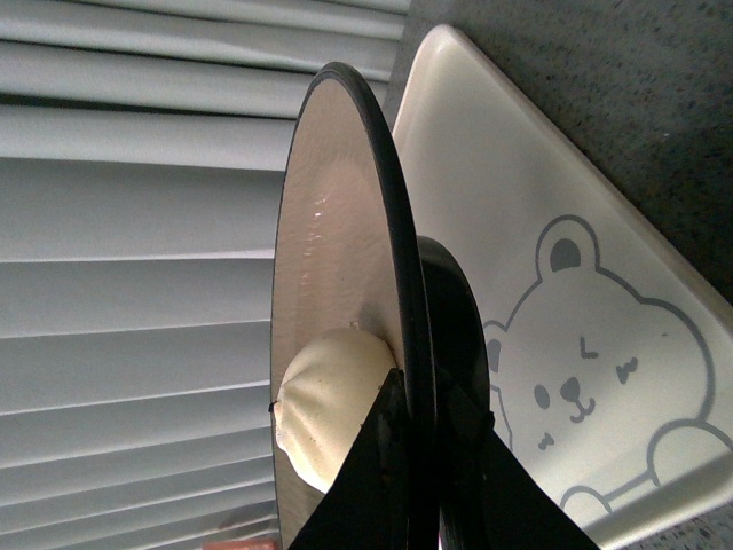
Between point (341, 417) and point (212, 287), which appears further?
point (212, 287)

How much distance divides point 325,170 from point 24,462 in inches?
28.81

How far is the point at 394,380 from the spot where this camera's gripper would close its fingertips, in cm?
1.1

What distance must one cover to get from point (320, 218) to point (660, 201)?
135 millimetres

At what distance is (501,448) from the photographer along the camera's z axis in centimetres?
7.4

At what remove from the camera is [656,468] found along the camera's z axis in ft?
0.461

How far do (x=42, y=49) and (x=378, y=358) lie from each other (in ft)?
1.088

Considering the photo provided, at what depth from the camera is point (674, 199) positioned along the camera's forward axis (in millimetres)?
141

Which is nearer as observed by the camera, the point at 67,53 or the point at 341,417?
the point at 341,417

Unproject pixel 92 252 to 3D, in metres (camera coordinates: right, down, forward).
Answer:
(-0.248, -0.025, 0.409)

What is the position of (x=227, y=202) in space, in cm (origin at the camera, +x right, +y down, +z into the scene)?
(-13.5, -7.6, 44.0)

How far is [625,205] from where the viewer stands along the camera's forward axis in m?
0.151

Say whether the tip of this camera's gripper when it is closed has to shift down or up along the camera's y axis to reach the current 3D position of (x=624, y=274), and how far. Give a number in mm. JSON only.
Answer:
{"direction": "up", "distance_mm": 25}

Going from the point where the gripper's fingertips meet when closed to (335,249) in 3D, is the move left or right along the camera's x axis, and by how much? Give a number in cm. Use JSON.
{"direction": "left", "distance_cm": 2.2}

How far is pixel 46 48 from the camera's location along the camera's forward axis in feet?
1.022

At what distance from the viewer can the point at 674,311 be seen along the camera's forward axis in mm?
135

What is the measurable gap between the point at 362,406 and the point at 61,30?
33.0 centimetres

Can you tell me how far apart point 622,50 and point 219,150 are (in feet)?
1.004

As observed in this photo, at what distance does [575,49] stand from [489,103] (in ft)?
0.168

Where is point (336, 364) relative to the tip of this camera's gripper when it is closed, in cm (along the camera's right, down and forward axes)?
(-1.8, 0.6, 5.2)

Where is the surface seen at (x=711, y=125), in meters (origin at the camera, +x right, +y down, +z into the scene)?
(0.099, -0.045, 0.130)

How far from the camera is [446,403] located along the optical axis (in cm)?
8.3

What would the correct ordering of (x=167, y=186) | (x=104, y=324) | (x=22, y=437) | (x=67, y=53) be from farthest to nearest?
(x=22, y=437), (x=104, y=324), (x=167, y=186), (x=67, y=53)

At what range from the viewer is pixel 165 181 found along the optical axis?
1.367ft

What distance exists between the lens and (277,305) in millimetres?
267

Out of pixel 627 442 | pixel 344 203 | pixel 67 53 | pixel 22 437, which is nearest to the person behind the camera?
pixel 627 442

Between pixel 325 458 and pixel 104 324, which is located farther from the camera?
pixel 104 324
